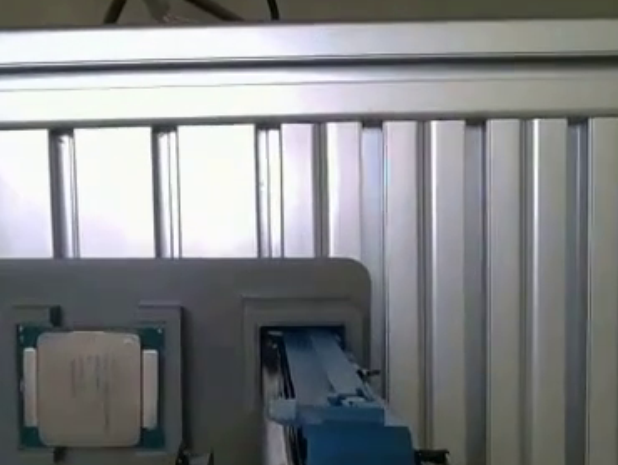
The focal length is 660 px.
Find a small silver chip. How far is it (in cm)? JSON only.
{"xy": [87, 382], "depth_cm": 23.4}
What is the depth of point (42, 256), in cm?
25.0
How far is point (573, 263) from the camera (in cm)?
25.7
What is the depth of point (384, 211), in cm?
25.4
